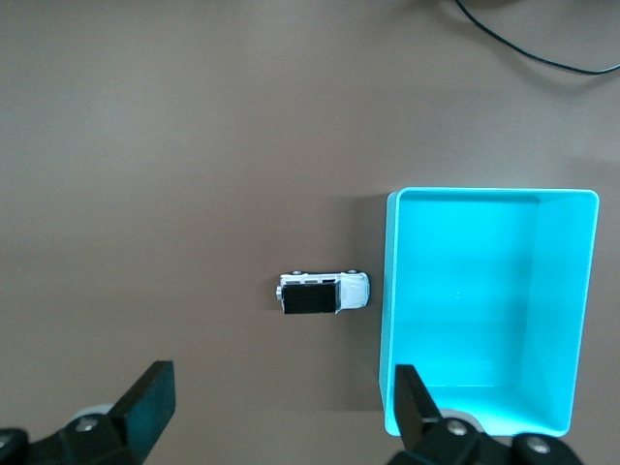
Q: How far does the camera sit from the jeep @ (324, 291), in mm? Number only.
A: 507
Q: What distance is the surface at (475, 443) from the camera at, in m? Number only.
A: 0.10
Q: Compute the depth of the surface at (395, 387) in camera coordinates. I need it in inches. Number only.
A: 6
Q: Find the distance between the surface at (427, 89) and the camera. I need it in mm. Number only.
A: 514
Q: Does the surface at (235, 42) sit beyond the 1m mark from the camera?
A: no
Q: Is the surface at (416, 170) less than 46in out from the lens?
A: yes
